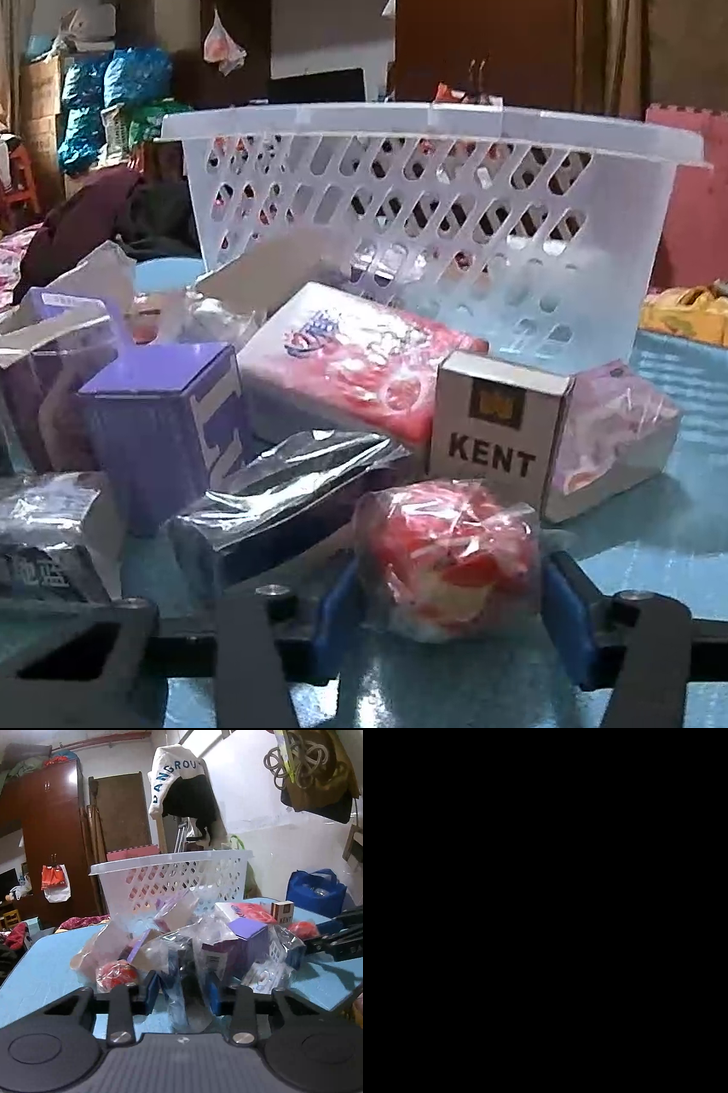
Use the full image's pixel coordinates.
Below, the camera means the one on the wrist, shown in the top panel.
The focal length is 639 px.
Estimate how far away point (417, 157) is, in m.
0.26
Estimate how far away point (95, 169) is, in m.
2.77
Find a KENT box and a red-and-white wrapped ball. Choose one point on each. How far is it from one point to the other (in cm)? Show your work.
KENT box: pixel (494, 434), depth ≈ 17.6 cm
Red-and-white wrapped ball: pixel (449, 560), depth ≈ 12.2 cm
Offset across the image ≈ 2.6 cm
Depth offset = 17.6 - 12.2 = 5.4 cm
Total distance = sqrt(offset across the image^2 + depth offset^2) = sqrt(2.6^2 + 5.4^2) = 6.0 cm
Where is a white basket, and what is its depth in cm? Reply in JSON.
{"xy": [436, 220], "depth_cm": 27.3}
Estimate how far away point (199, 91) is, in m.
2.83
